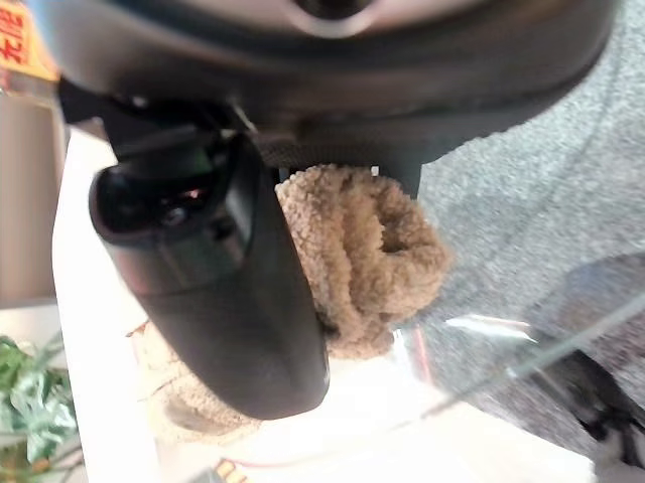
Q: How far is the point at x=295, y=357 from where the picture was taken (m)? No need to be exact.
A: 0.08 metres.
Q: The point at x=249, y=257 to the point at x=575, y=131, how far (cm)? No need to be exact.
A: 47 centimetres.
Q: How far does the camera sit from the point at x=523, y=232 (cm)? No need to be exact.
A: 40 centimetres.
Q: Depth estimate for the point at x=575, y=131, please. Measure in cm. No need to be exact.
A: 37 centimetres.
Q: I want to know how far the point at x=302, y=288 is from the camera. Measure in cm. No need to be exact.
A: 8 centimetres.
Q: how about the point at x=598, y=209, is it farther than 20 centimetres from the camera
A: Yes.
